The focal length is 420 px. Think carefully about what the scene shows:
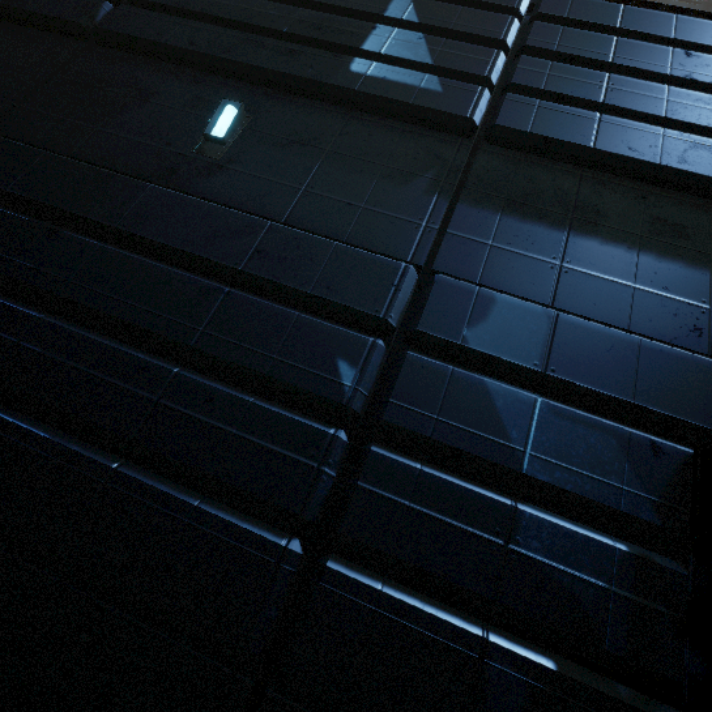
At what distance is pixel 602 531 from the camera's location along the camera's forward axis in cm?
336

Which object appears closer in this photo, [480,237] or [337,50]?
[480,237]

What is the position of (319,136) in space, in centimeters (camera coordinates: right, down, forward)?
(-48, -283, 546)

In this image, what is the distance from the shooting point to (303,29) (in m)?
6.22

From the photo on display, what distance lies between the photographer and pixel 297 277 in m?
4.14

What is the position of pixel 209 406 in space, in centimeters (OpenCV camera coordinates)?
(-125, 43, 348)

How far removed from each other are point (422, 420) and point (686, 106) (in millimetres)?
5559

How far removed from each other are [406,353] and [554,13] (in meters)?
6.32

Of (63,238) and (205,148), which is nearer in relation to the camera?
(63,238)

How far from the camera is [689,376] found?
3786mm

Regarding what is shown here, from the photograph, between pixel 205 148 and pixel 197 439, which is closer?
pixel 197 439

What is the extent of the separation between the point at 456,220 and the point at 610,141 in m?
2.19

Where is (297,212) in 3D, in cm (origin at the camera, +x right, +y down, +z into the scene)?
(-69, -165, 484)

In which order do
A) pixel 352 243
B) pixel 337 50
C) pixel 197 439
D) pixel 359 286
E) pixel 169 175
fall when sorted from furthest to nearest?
pixel 337 50 → pixel 169 175 → pixel 352 243 → pixel 359 286 → pixel 197 439

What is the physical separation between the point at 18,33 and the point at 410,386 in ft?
27.1

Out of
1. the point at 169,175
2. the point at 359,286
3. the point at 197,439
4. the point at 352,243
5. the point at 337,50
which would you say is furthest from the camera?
the point at 337,50

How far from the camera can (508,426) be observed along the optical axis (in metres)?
3.51

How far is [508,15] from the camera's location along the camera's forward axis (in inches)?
262

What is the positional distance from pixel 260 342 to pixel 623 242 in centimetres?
409

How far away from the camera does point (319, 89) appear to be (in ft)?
18.6

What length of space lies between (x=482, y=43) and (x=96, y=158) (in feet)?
18.3

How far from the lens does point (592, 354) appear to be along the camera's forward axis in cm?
386

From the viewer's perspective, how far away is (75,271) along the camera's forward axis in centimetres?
409
